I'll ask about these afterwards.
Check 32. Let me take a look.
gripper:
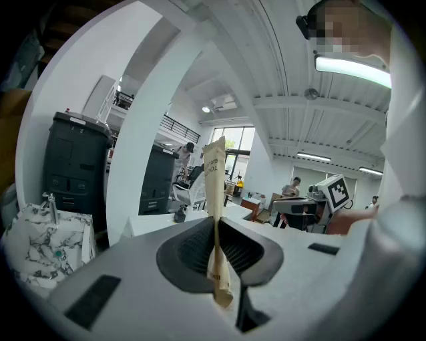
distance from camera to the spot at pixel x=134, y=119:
45 centimetres
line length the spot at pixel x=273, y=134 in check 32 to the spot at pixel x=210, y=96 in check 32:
415 centimetres
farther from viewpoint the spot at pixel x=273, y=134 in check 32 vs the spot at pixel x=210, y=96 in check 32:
the spot at pixel x=210, y=96 in check 32
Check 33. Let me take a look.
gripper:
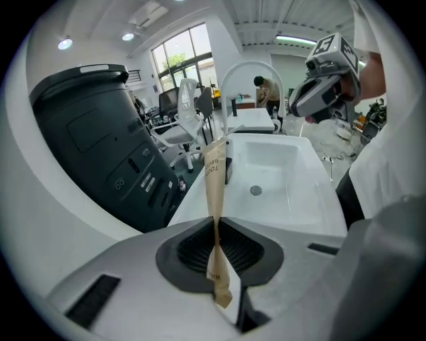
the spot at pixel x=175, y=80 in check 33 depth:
402 centimetres
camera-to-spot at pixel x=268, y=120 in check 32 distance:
228 centimetres
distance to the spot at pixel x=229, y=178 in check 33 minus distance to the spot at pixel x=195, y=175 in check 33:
-75 centimetres
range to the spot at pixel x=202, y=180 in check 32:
152 centimetres
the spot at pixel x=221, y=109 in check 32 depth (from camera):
570 centimetres
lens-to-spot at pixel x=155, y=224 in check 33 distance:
51 centimetres
